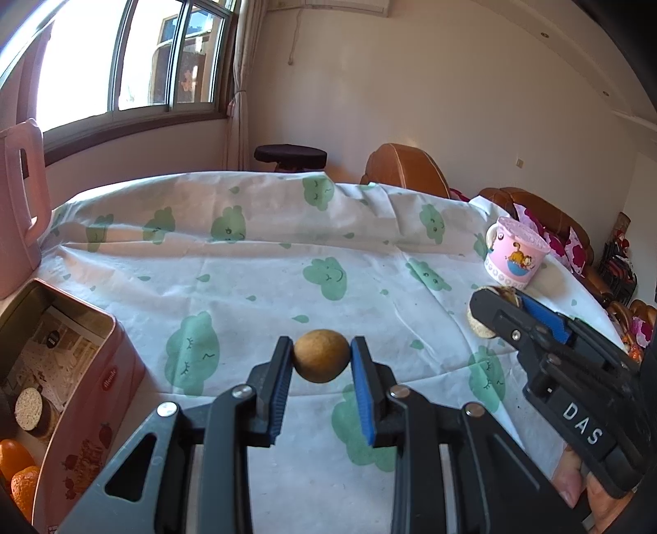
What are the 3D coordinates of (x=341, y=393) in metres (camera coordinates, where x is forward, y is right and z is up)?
(0.154, 0.013, -0.074)

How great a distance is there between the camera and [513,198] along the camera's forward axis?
6.048 feet

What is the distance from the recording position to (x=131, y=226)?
241 mm

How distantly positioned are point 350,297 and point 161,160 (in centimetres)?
158.9

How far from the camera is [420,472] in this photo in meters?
0.044

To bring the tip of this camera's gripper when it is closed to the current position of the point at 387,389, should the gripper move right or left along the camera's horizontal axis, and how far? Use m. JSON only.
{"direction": "right", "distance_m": 0.023}

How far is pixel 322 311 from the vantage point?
214 mm

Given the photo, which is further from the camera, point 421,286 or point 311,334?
point 421,286

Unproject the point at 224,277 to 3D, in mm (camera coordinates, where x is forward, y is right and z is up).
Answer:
(227, -92, 3)

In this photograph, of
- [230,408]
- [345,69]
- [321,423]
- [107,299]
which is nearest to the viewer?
[230,408]

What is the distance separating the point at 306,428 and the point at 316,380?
4.9 centimetres

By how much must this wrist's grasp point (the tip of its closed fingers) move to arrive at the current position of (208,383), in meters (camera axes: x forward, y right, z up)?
(0.011, -0.073, -0.031)

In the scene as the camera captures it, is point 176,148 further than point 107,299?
Yes

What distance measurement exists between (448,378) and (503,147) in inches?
109.27

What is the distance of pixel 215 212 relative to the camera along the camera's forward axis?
11.00 inches

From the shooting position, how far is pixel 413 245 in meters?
0.328

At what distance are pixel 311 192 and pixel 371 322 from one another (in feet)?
0.627

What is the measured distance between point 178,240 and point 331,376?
232mm

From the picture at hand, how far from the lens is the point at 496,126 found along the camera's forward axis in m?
1.672

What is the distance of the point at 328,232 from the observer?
302 mm

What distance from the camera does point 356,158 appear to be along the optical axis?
7.029 ft

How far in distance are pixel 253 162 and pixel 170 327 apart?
2294 millimetres

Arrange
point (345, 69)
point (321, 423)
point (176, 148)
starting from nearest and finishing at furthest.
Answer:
point (321, 423) → point (176, 148) → point (345, 69)

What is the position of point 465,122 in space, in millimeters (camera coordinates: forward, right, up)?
(1738, 1372, 1510)

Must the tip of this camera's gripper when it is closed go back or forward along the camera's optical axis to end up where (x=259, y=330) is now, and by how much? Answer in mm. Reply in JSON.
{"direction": "forward", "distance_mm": 54}

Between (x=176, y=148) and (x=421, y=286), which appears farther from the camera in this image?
(x=176, y=148)

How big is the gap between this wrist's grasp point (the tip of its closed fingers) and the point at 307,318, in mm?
74
